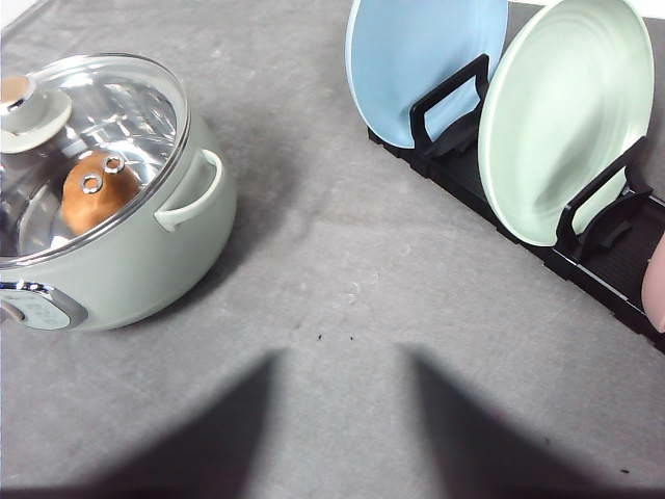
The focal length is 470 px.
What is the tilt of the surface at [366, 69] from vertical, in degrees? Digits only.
13
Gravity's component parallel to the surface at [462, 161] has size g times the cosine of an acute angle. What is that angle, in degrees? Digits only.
79
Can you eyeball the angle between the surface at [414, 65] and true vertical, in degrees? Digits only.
20
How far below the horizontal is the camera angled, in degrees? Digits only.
56
